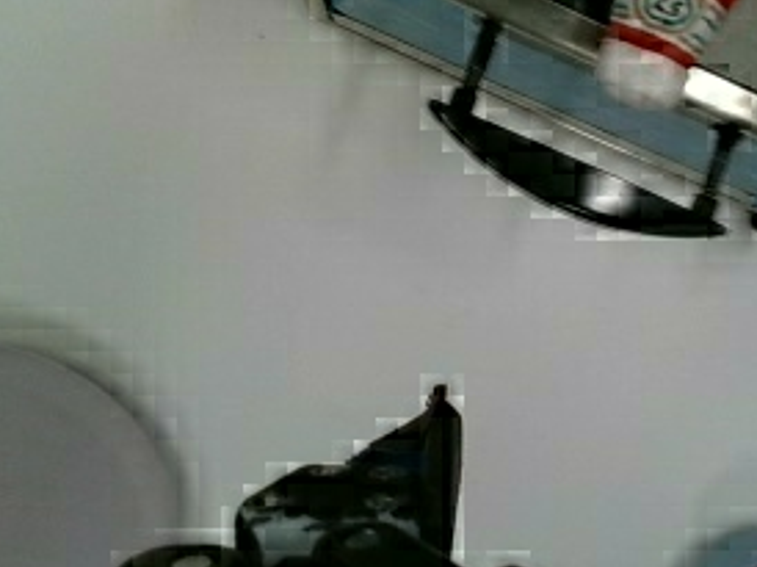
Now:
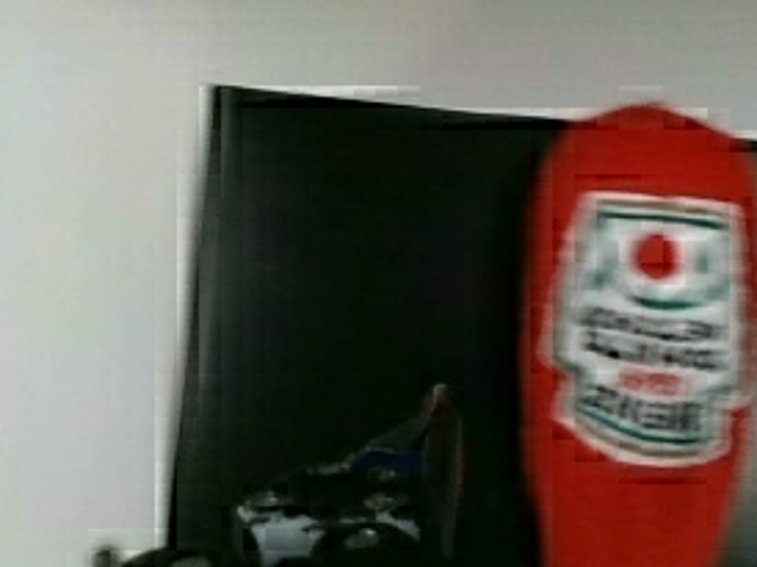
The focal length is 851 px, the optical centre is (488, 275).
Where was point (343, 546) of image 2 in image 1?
on the gripper
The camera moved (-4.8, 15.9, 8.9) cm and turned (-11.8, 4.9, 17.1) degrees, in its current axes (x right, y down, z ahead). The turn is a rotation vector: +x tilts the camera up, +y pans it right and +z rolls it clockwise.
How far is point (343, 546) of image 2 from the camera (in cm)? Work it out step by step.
In image 1: it moves with the camera, so can't triangulate
Estimated depth: about 10.1 cm
